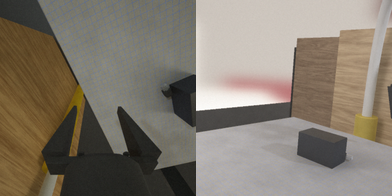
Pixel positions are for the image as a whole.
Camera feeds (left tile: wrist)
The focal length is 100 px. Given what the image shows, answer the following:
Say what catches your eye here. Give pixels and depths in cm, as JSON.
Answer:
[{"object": "plug", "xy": [166, 90], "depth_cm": 24.0}]

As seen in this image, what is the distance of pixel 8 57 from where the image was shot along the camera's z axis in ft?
1.256

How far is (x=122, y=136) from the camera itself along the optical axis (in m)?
0.319

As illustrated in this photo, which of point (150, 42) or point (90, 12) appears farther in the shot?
point (150, 42)

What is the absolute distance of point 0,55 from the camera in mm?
354

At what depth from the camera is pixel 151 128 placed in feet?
1.008

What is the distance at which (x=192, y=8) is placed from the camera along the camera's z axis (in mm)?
183

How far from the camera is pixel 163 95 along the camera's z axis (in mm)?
259

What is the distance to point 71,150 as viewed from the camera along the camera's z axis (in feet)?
1.900

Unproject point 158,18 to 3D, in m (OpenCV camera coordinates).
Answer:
(0.114, -0.149, 0.187)

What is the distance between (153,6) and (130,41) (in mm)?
63

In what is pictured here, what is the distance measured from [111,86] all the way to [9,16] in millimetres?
1328

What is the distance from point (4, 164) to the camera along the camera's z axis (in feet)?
0.836

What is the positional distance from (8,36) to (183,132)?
0.794 m

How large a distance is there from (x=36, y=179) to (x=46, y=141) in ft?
0.438

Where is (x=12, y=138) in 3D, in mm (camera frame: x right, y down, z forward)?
(-273, 130, 296)
